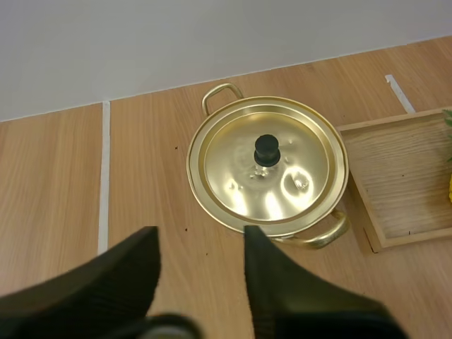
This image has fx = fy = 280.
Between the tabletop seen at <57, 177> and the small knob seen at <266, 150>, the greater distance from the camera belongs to the tabletop.
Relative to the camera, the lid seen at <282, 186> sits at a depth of 0.276 m.
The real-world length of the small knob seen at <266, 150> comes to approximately 0.034 m.
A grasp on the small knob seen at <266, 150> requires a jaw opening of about 0.024 m.
